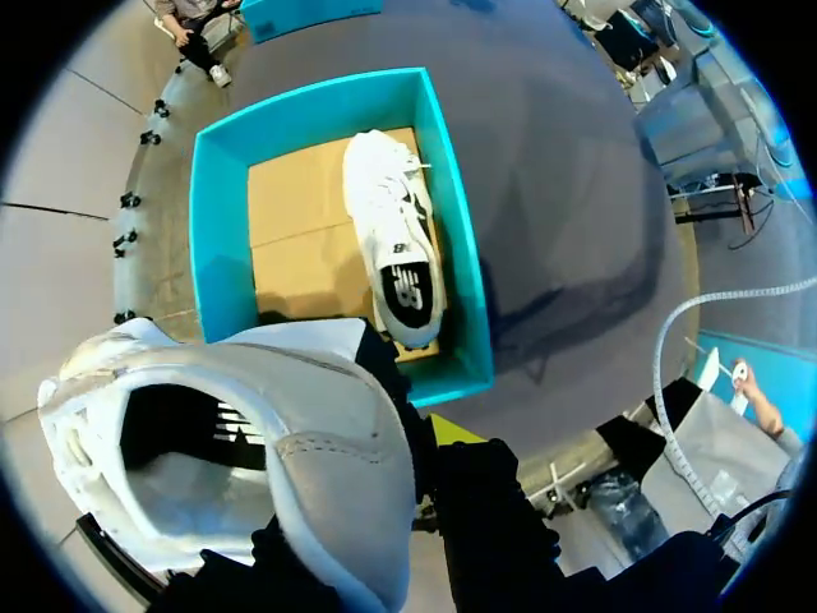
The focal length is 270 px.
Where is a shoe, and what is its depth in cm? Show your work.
Pixel: (387, 198)
Edge pixels: (360, 247), (429, 231)
Size in the image = √((429 − 360)² + (247 − 231)²) = 71 px
Physical size ≈ 7.4 cm
Distance from the camera = focal length × physical size / size in the image = 270 × 7.4 / 71 = 28.1 cm
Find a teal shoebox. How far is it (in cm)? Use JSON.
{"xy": [341, 107], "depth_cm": 27.1}
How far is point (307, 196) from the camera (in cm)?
35.6
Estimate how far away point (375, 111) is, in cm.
29.8
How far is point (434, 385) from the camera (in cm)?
27.9
